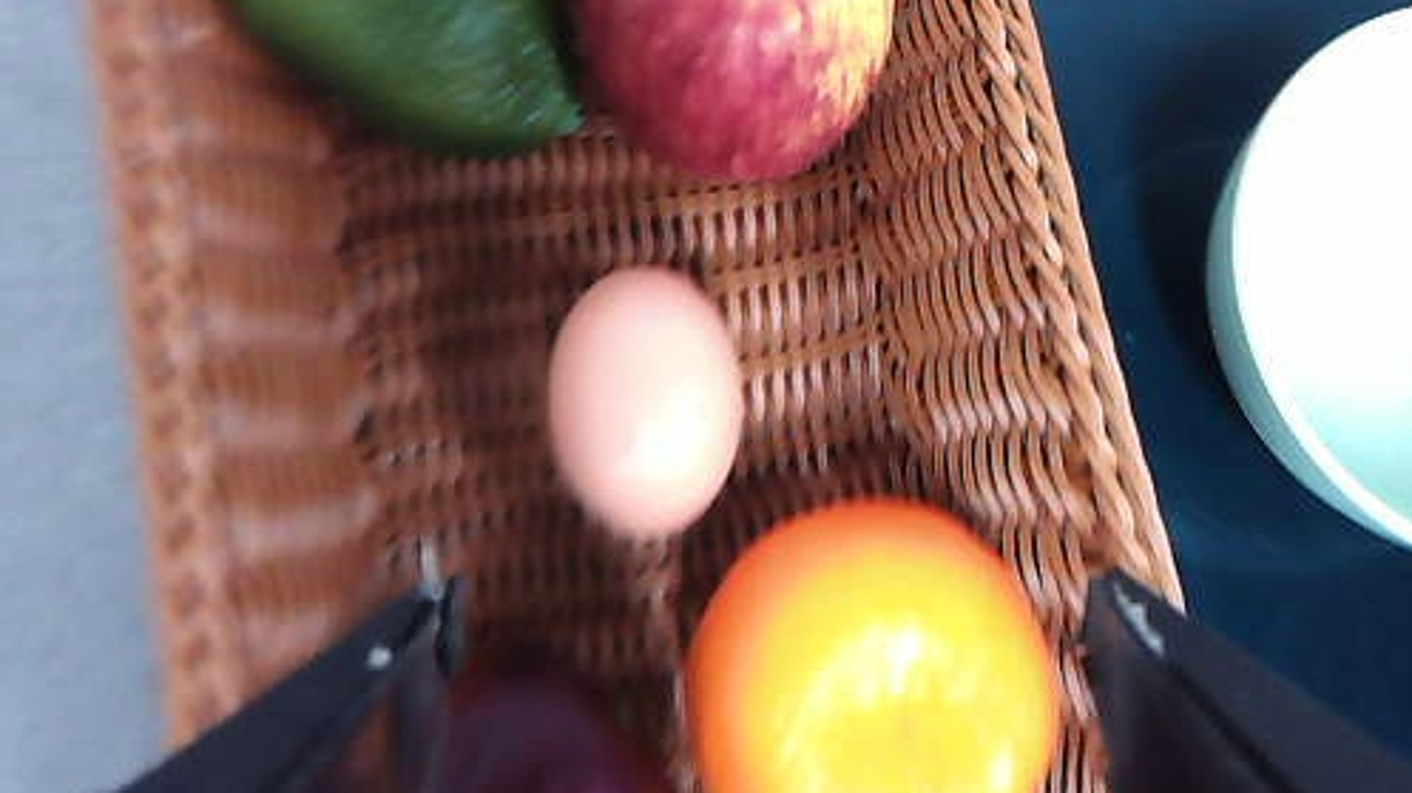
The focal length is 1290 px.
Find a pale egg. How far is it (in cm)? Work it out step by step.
Position in the image: (643, 396)
Edges: (647, 268), (647, 541)
Apparent size = 541 - 268 = 273 px
Physical size ≈ 6.1 cm
Depth = focal length * physical size / apparent size = 1290 * 6.1 / 273 = 28.8 cm
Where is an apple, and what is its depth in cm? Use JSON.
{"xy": [742, 9], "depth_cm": 26.4}
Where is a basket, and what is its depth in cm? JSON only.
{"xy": [271, 396], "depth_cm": 27.5}
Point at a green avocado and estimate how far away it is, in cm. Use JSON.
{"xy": [396, 4], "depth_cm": 27.3}
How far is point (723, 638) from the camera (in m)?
0.264
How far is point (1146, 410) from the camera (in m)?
0.347
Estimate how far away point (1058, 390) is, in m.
0.286
